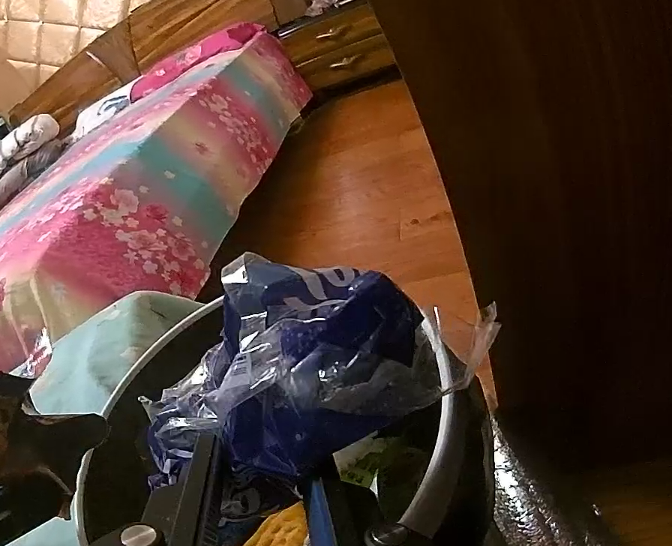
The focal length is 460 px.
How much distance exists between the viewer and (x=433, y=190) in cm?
118.2

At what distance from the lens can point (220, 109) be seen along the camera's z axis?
1290mm

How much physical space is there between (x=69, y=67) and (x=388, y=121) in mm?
1874

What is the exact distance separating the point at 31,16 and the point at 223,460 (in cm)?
299.2

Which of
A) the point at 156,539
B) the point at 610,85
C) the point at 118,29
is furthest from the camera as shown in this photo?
the point at 118,29

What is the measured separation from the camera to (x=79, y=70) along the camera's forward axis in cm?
215.3

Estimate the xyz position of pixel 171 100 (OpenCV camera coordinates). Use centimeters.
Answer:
(-47.0, -53.1, 126.7)

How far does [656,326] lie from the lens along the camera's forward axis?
1.111 ft

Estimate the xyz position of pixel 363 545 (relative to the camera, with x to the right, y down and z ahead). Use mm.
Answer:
(6, 46, 70)

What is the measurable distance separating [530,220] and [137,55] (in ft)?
7.74

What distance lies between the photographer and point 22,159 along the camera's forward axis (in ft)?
5.46

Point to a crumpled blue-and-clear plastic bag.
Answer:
(308, 355)

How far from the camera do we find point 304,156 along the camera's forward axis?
1.58 meters

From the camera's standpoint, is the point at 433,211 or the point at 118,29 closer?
the point at 433,211

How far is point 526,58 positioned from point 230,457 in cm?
28.5

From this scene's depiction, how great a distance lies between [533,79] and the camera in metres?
0.27

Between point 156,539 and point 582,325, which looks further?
point 582,325

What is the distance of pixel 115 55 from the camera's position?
6.834 feet
